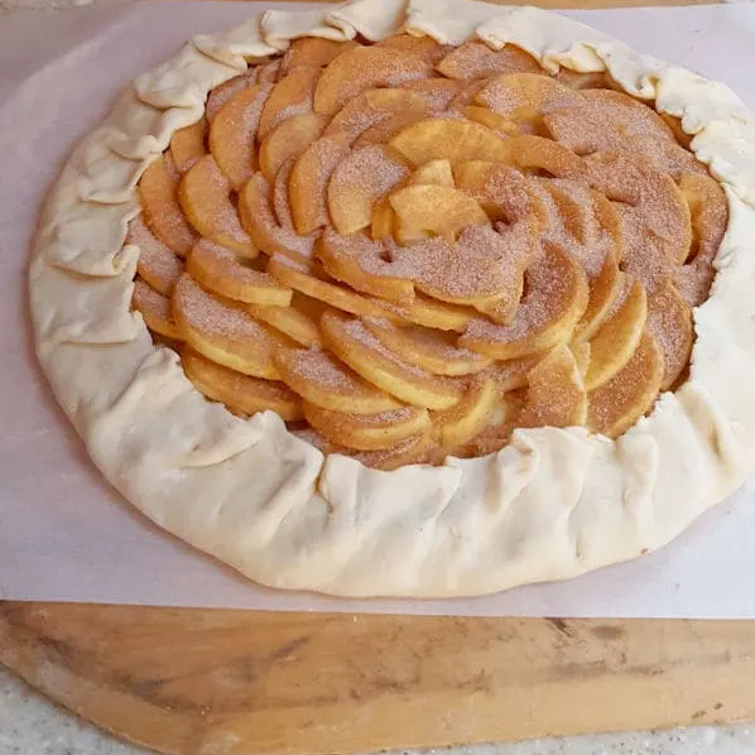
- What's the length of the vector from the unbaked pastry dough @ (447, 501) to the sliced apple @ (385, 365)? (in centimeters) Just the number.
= 6.2
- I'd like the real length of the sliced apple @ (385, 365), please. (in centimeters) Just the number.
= 6.4
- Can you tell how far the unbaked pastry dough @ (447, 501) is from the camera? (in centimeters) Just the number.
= 69.4
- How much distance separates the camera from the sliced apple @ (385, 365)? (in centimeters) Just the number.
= 71.3
